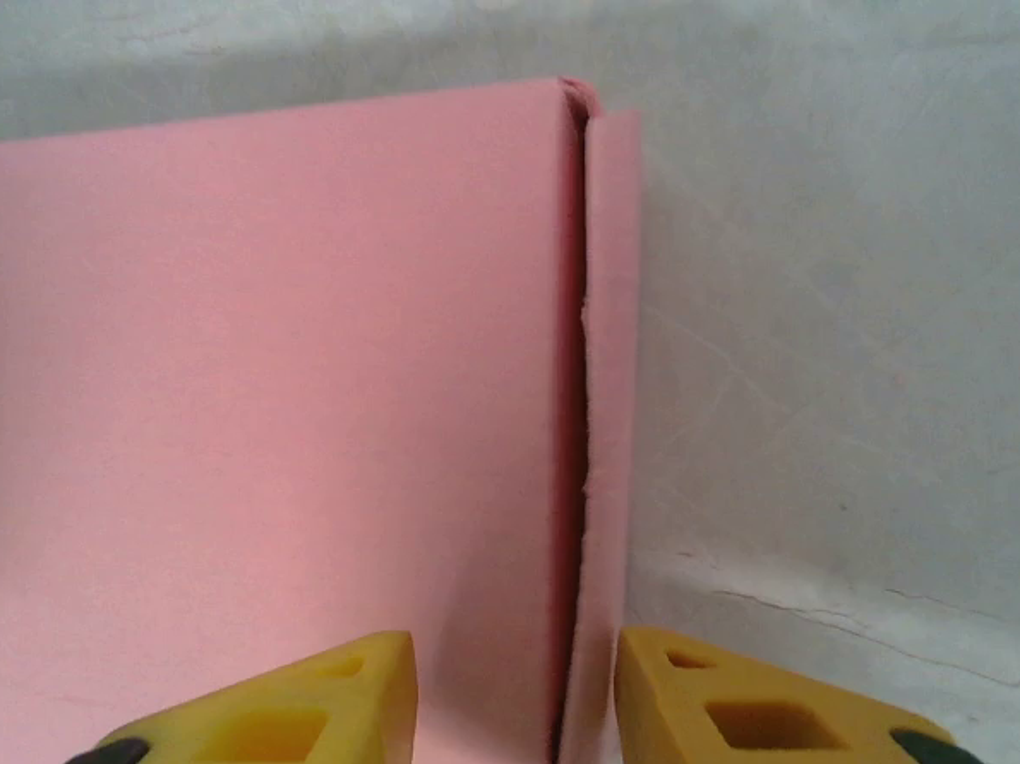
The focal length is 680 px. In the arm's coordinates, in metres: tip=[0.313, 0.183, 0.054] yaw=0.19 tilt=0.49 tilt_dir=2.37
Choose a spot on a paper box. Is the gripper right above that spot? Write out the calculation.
Paper box: at (271, 394)
Where the gripper would land: (532, 639)
Gap right in the picture ≈ -0.046 m
Gap up in the picture ≈ 0.037 m
Picture right, in the arm's axes = (cos(yaw), sin(yaw)) = (cos(0.19), sin(0.19)) = (0.982, 0.189)
Picture up, in the arm's axes = (-sin(yaw), cos(yaw)) = (-0.189, 0.982)
Move = gap right × picture right + gap up × picture up = -0.046 × (0.982, 0.189) + 0.037 × (-0.189, 0.982) = (-0.052, 0.028) m
New position = tip + move = (0.313, 0.183) + (-0.052, 0.028) = (0.261, 0.211) m
Distance to move = √((-0.052)² + 0.028²) = 0.059 m
Lined up (within 0.02 m)? 0.059 ≥ 0.02, so no
